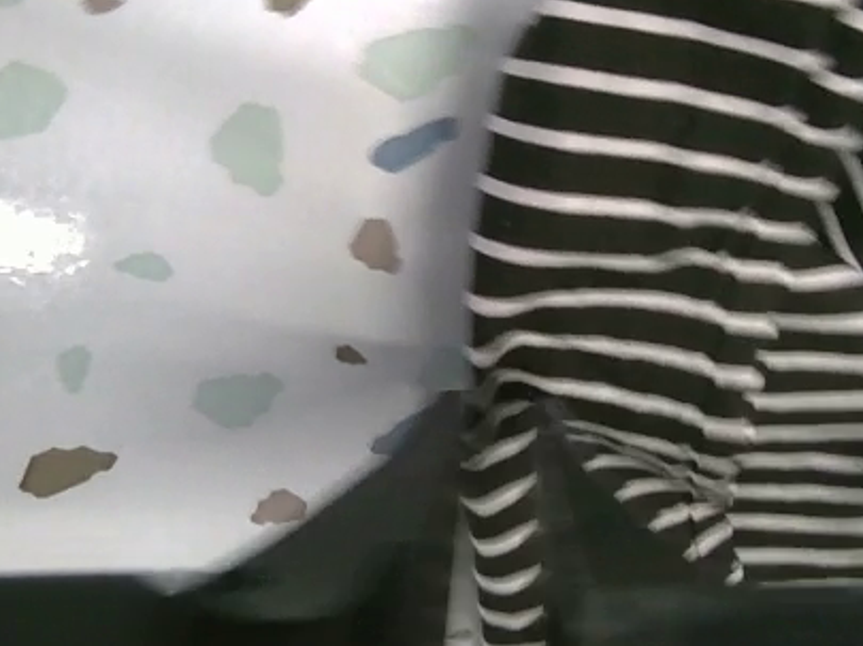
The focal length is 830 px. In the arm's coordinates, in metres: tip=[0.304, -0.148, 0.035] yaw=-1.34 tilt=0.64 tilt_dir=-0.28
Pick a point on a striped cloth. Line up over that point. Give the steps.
Striped cloth: at (842, 235)
Spot straight below the gripper: (491, 404)
Error right in the image ≈ 0.070 m
Error up in the image ≈ 0.028 m
Image right, in the arm's axes = (cos(yaw), sin(yaw)) = (cos(-1.34), sin(-1.34)) = (0.229, -0.973)
Image up, in the arm's axes = (-sin(yaw), cos(yaw)) = (0.973, 0.229)
Move = error right × image right + error up × image up = 0.070 × (0.229, -0.973) + 0.028 × (0.973, 0.229) = (0.043, -0.062) m
Target = tip + move = (0.304, -0.148) + (0.043, -0.062) = (0.347, -0.210) m
Distance to move = √(0.043² + (-0.062)²) = 0.075 m
Lined up already (within 0.02 m)? 0.075 ≥ 0.02, so no
